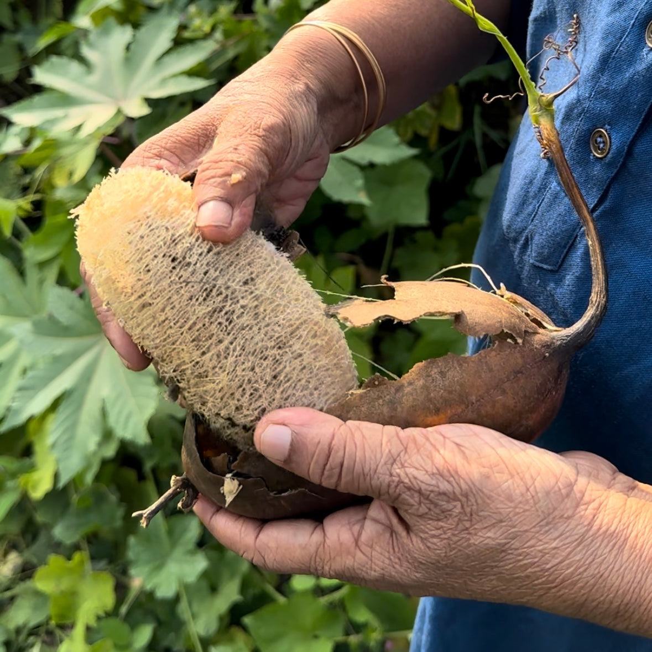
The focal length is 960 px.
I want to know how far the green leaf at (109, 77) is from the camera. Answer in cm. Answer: Approximately 56.1cm.
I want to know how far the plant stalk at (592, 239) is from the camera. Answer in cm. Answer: Approximately 36.0cm.
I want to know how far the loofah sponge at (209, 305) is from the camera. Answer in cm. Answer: Approximately 37.0cm.
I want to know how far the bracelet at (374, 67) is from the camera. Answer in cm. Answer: Approximately 43.7cm.
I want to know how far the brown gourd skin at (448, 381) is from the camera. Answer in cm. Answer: Approximately 36.1cm.
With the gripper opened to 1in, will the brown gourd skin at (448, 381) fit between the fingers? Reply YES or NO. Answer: NO.
